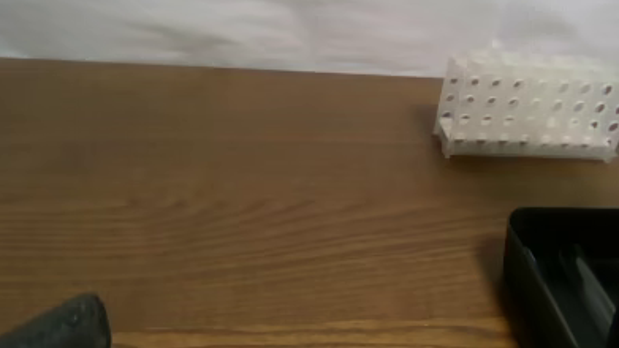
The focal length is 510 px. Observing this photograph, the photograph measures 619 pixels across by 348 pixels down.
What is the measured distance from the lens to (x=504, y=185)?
45.5cm

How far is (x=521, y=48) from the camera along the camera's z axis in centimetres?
63.0

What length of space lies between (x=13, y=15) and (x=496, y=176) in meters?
0.548

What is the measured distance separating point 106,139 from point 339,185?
0.215 meters

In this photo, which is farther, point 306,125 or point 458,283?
point 306,125

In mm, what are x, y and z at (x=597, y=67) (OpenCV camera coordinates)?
(279, -103, 465)

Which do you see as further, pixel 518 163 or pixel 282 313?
pixel 518 163

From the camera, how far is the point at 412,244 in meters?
0.384

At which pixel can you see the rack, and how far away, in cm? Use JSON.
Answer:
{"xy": [540, 103], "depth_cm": 46.3}

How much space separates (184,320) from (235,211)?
0.106m

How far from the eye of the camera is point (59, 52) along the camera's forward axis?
2.019 ft

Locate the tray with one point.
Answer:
(573, 310)

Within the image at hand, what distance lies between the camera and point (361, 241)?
38.5cm

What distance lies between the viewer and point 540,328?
0.988ft

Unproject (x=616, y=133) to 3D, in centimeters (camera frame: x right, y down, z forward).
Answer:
(30.5, -3.9, 47.9)

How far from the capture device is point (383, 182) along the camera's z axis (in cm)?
44.7

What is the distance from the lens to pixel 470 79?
0.450m

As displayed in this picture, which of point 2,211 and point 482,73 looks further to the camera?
point 482,73

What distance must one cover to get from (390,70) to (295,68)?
0.120 meters
